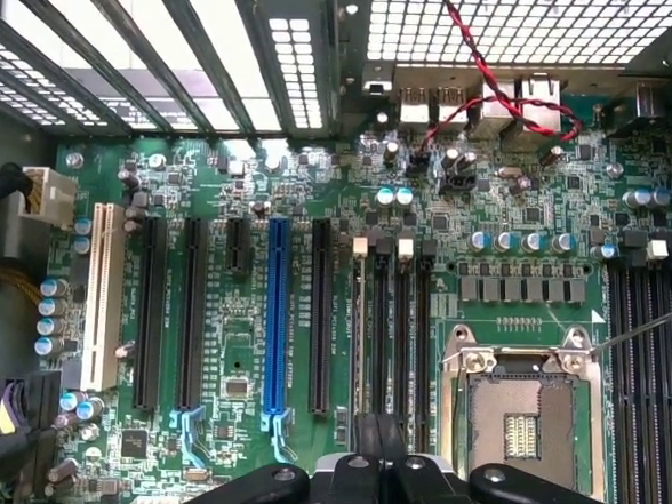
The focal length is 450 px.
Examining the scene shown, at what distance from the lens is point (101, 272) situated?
20.8 centimetres

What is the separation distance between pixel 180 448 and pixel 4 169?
0.152 m

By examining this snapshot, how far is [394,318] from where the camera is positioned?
215mm

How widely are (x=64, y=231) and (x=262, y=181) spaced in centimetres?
10.1

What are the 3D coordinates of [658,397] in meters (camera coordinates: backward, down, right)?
(-0.208, 0.069, 0.153)

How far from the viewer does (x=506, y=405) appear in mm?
209

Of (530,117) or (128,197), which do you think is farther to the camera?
(128,197)

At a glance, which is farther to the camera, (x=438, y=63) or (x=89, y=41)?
(x=438, y=63)

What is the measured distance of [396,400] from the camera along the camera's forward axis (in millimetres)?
210

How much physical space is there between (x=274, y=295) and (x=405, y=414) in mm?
83

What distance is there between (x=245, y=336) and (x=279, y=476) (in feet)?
0.423

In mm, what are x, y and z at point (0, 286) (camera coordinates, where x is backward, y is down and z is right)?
(-201, 15, -150)

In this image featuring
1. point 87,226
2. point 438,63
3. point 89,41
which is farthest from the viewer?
point 87,226

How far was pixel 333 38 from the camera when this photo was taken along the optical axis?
14.5 centimetres

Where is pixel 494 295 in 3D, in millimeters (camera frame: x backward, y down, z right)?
(-212, 21, 75)

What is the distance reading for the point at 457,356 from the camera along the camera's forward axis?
0.213 m

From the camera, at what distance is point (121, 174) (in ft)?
0.706

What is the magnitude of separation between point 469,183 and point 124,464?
212mm

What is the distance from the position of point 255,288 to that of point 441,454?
11.8 cm

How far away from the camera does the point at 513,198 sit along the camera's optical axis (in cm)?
22.3

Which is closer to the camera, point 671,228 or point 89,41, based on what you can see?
point 89,41

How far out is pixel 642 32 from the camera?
16.8 cm

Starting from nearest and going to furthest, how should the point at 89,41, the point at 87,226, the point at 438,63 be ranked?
the point at 89,41, the point at 438,63, the point at 87,226
